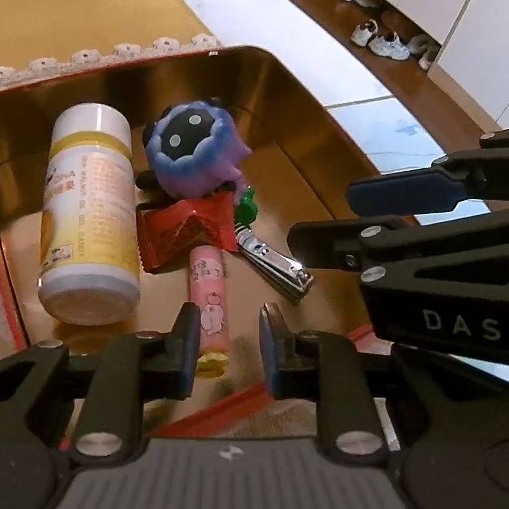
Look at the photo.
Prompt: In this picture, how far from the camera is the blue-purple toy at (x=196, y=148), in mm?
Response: 215 mm

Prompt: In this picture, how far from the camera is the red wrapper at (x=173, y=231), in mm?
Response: 214 mm

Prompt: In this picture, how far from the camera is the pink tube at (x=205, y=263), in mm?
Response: 209 mm

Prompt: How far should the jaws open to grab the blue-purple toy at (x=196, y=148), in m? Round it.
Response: 0.05 m

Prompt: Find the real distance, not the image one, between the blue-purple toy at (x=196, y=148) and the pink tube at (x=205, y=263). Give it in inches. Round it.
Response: 2 in

